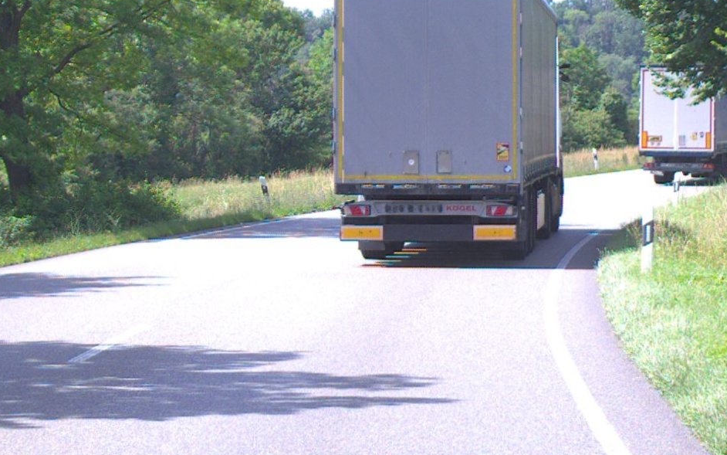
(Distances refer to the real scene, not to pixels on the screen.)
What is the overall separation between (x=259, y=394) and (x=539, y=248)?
1998cm

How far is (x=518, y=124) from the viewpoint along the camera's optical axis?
34.6 meters

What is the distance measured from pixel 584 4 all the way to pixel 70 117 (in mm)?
18812

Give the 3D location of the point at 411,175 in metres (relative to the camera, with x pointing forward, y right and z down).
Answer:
(34.82, 0.64, -0.68)

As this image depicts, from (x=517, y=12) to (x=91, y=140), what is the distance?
79.9ft

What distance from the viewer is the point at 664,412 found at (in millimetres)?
16152

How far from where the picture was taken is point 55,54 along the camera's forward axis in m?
50.5

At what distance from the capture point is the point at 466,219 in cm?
3768

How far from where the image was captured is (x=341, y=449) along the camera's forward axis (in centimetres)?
1393

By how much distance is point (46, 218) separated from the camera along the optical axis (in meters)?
45.0

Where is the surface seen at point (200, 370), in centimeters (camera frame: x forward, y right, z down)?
(1907, -118, 102)

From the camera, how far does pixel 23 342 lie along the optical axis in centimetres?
2176

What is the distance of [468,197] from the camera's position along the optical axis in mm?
38178

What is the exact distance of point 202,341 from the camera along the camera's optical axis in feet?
71.8

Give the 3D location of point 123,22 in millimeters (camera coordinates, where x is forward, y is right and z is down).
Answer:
(55293, -5021, -4266)

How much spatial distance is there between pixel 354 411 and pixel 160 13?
36.7 m
